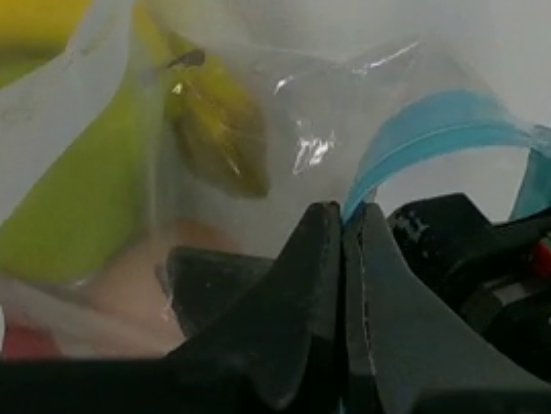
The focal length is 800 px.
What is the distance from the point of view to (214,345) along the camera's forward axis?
86mm

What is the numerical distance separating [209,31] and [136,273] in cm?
10.0

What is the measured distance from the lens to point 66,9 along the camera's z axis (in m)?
0.282

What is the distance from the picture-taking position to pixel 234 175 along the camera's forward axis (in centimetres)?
31.1

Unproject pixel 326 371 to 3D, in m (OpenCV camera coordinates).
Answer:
(0.005, 0.017, 0.084)

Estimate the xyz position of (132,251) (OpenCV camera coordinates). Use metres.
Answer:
(-0.049, 0.014, 0.282)

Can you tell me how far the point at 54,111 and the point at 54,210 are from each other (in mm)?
40

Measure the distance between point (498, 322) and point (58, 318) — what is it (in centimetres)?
15.8

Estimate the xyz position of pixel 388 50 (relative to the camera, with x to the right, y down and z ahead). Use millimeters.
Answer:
(47, -66, 329)

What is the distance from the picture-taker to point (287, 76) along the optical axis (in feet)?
1.076

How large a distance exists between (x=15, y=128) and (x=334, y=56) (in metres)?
0.145

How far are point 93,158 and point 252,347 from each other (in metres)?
0.198

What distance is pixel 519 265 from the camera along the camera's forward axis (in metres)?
0.172

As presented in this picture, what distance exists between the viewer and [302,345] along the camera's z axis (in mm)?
85

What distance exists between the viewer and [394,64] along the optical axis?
32.7cm

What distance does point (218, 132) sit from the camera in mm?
309

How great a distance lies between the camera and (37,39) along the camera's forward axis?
0.279 metres

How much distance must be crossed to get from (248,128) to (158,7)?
5.8cm
